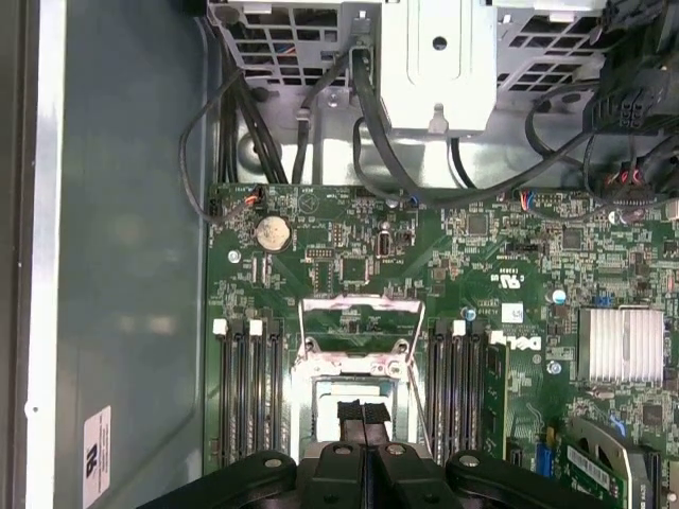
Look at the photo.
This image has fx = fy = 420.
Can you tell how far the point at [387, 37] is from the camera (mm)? 173
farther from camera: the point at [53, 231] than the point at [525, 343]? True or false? false
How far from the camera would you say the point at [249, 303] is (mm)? 255
